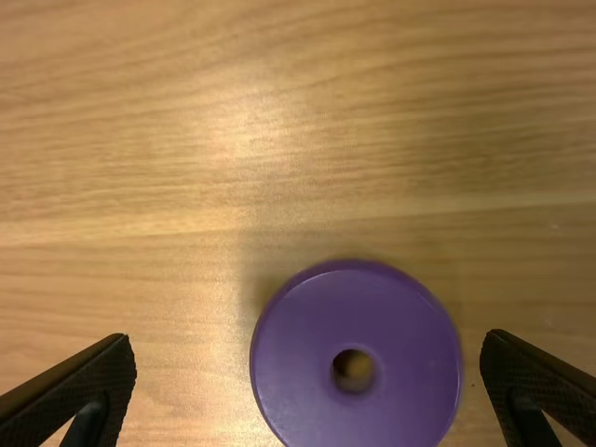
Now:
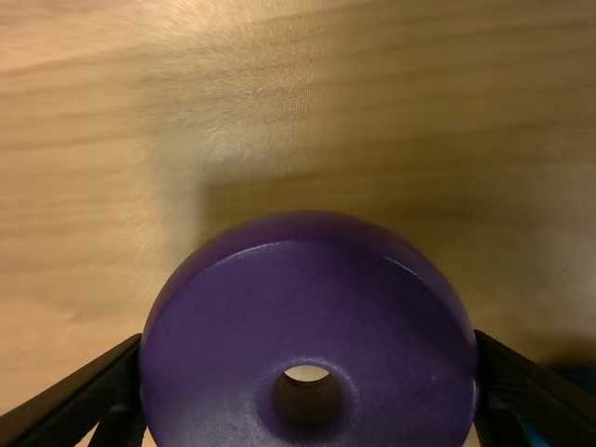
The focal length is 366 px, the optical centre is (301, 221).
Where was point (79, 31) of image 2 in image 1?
[225, 215]
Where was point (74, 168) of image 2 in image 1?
[197, 299]
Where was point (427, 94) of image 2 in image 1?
[452, 275]
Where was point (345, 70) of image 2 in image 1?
[394, 254]
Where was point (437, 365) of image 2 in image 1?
on the gripper
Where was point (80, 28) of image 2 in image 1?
[226, 213]
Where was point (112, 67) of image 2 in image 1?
[239, 237]
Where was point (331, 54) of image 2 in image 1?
[385, 243]
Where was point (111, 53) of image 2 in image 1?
[241, 229]
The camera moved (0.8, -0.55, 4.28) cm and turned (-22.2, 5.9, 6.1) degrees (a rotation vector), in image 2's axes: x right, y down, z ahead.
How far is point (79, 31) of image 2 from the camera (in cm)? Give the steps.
Same point in image 1: (225, 215)
Lens distortion: small
With the camera's turn undone = (225, 215) rotated by (22.2, -5.9, -6.1) degrees = (168, 74)
Parallax in x = 168 - 79 = 89 px
Pixels from centre = 168 - 301 = -133 px
Depth = (focal length · move right - pixels from centre · move ahead) / parallax = (366 · 0.8 - (-133) · 4.28) / 89 = (292.8 - (-569.24)) / 89 = 862.04 / 89 = 9.7 cm
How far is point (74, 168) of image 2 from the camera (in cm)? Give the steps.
Same point in image 1: (197, 299)
Lens distortion: small
With the camera's turn undone = (197, 299) rotated by (22.2, -5.9, -6.1) degrees = (158, 169)
Parallax in x = 158 - 74 = 84 px
Pixels from centre = 158 - 301 = -143 px
Depth = (focal length · move right - pixels from centre · move ahead) / parallax = (366 · 0.8 - (-143) · 4.28) / 84 = (292.8 - (-612.04)) / 84 = 904.84 / 84 = 10.8 cm
